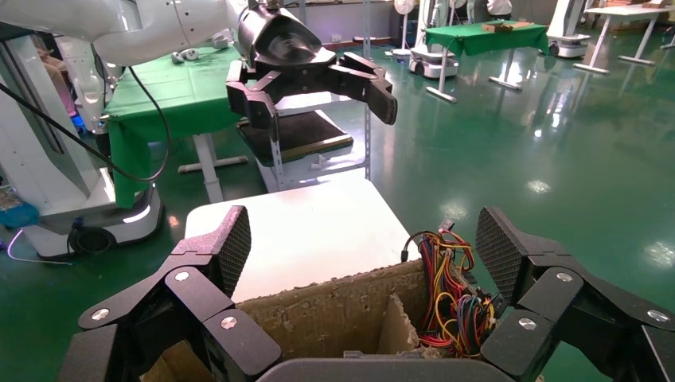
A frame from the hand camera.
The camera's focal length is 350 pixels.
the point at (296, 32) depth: 0.363 metres
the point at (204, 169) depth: 1.554 metres
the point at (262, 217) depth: 1.030 metres
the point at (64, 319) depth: 1.497 metres
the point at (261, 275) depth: 0.835 metres
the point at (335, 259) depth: 0.882 metres
